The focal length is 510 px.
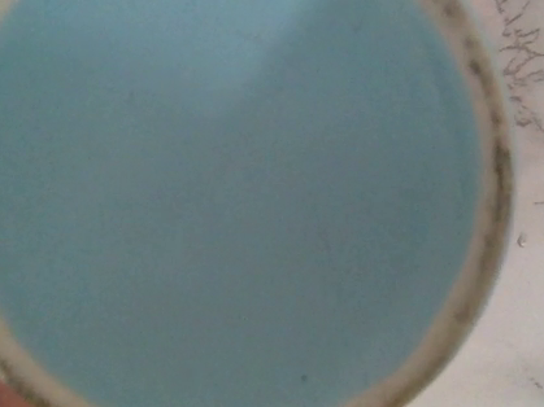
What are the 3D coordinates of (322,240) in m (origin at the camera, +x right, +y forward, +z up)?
(0.005, 0.055, -0.004)

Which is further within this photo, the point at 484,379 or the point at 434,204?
the point at 484,379

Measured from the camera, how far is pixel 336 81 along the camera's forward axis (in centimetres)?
5.5

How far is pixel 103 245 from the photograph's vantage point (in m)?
0.055

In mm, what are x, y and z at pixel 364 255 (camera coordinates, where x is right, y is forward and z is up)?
(10, 55, -6)

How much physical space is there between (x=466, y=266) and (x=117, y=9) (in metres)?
0.046

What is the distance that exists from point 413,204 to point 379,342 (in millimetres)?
15

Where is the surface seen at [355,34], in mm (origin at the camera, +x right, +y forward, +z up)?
(9, 55, 18)

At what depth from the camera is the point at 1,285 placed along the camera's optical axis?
0.178ft

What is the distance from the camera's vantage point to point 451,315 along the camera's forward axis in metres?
0.054

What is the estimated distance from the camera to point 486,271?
54mm

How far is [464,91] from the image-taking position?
55 millimetres

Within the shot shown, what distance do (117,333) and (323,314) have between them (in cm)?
2.3

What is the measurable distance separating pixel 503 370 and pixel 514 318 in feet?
0.056

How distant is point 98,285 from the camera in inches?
2.17

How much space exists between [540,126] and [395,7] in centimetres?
11.2

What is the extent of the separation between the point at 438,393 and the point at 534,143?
8.1 centimetres

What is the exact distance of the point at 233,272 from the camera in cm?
5.5

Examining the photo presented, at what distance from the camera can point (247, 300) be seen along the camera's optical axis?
0.055 metres

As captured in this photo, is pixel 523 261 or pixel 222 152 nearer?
pixel 222 152

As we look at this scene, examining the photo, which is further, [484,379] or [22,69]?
[484,379]
